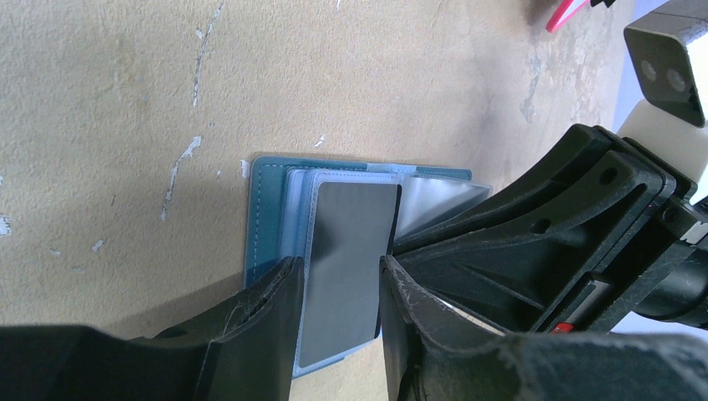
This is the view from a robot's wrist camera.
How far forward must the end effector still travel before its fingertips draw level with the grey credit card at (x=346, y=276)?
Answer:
about 9 millimetres
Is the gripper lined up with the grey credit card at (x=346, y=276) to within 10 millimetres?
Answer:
no
